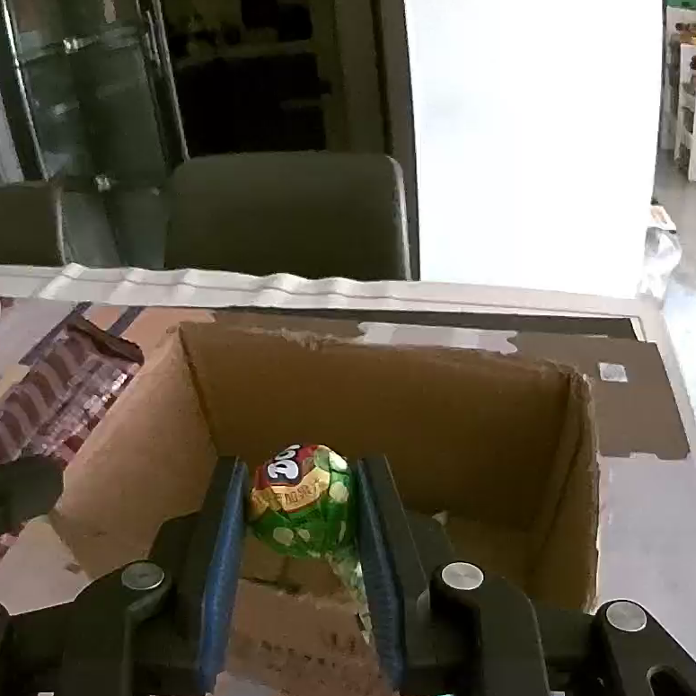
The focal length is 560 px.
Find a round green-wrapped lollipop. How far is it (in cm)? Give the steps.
Location: (299, 504)
Opposite edges: (299, 556), (302, 445)
Span in pixels = sqrt((302 - 299)**2 + (556 - 445)**2) = 111 px
Actual span ~ 2.3 cm
Distance = focal length * actual span / span in pixels = 560 * 2.3 / 111 = 11.6 cm
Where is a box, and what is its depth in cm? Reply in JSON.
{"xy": [488, 439], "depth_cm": 29.0}
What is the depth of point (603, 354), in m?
0.48
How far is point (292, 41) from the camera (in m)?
1.49
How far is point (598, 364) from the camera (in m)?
0.47
